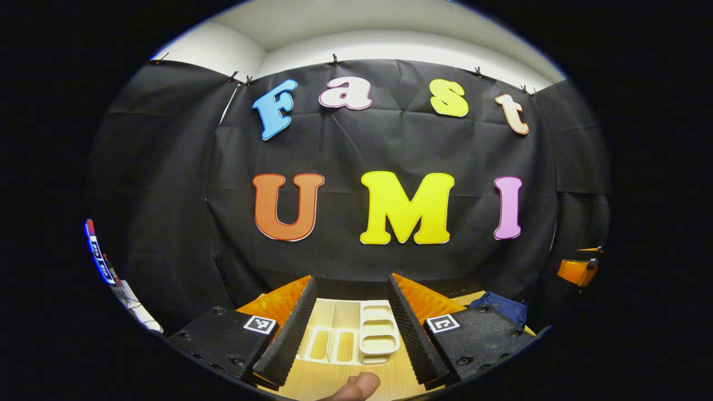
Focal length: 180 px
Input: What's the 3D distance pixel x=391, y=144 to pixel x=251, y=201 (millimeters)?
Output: The distance is about 581 millimeters.
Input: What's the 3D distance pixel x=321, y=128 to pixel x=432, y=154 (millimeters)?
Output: The distance is about 426 millimeters.
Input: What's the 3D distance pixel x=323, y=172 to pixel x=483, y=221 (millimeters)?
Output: The distance is about 638 millimeters.
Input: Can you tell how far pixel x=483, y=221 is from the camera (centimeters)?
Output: 54.4 centimeters, roughly.
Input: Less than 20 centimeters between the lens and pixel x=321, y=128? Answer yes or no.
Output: No
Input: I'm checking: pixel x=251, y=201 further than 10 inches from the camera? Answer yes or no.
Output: Yes
